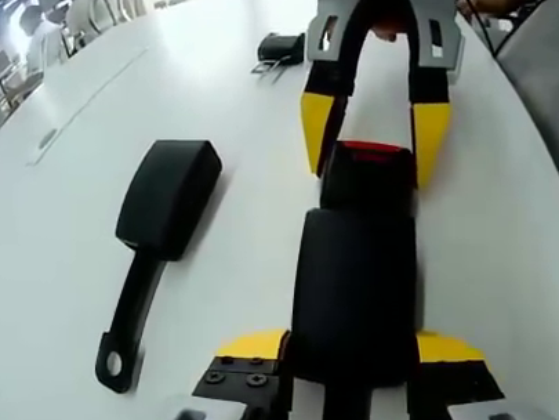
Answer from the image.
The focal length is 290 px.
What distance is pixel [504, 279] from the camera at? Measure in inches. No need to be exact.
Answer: 5
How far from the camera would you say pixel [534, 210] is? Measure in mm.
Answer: 135
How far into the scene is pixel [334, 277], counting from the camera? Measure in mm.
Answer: 106
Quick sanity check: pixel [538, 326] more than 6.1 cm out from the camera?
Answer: yes
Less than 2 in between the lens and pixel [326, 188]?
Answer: no
